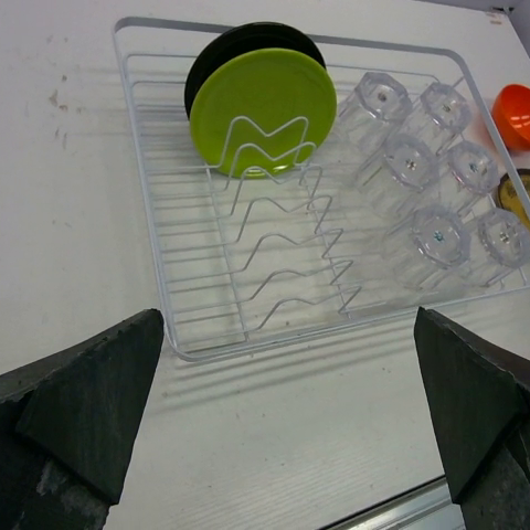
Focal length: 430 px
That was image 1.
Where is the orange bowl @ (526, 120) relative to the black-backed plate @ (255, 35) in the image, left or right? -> right
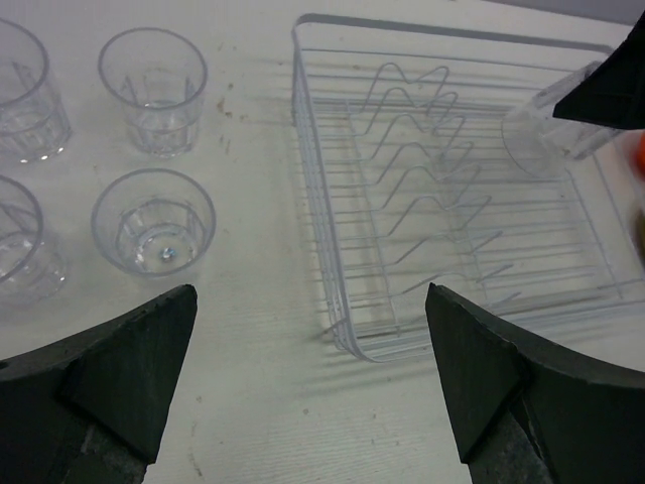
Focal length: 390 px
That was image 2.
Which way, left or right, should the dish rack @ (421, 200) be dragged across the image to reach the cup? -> left
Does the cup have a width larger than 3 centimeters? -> Yep
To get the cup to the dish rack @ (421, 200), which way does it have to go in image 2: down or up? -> down
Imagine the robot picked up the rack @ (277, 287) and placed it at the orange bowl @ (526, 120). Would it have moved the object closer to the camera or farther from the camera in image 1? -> farther
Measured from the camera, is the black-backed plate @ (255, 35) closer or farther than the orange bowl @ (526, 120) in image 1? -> closer
